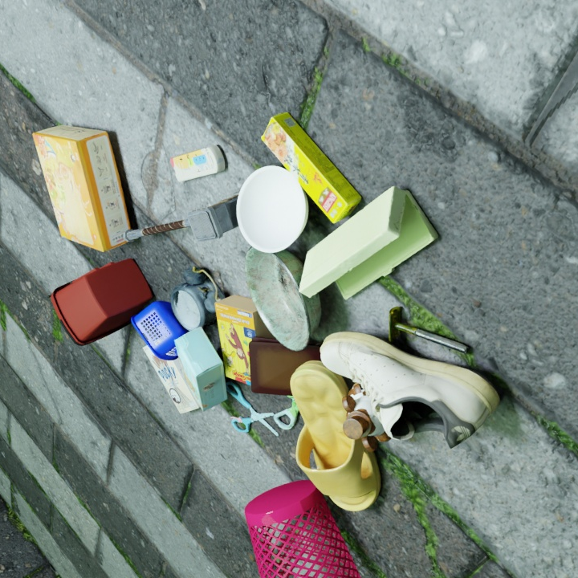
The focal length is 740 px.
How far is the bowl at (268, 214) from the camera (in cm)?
95.6
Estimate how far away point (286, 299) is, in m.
0.992
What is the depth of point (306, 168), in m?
0.887
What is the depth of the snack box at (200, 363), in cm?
121.7
